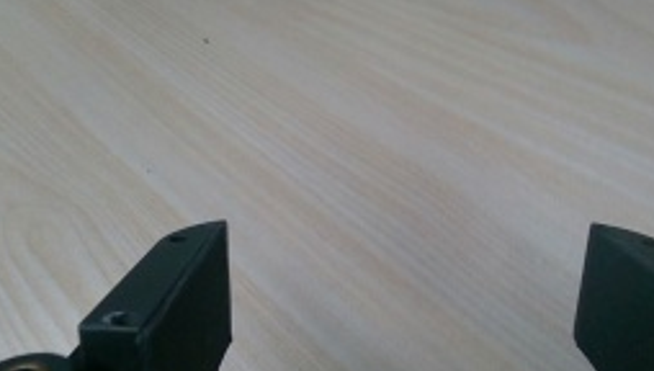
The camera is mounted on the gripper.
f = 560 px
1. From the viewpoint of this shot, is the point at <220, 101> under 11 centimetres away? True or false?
False.
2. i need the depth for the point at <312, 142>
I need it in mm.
About 179 millimetres from the camera.
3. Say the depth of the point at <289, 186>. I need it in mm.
About 170 millimetres from the camera.
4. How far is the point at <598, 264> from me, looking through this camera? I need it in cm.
Roughly 9.1 centimetres.
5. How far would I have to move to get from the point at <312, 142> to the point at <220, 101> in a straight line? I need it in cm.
They're about 4.1 centimetres apart.
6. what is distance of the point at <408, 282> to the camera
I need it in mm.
I'd estimate 144 millimetres.
